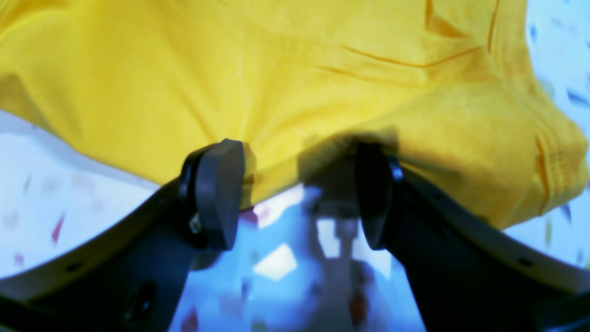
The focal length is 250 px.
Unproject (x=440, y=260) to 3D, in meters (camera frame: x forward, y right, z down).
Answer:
(0.066, 0.038, 0.025)

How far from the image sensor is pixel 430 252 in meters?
0.070

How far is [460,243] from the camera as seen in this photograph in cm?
6.0

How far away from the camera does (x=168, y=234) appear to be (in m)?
0.073

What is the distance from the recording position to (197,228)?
84mm

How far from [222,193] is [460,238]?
7.1 centimetres

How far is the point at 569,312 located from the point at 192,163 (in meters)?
0.092

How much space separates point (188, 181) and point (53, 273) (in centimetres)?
3.8

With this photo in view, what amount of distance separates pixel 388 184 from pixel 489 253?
0.034m

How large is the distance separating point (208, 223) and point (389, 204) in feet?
0.195

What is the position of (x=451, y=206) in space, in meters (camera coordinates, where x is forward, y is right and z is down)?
(0.070, 0.044, 0.011)

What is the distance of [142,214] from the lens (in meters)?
0.071

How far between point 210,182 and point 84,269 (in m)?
0.037

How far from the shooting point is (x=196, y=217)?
0.083 meters

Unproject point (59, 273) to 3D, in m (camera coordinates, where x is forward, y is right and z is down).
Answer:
(0.050, -0.047, 0.021)

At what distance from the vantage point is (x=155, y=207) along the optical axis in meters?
0.073

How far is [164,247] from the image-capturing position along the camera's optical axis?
2.81 inches

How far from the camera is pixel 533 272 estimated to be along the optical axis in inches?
1.85
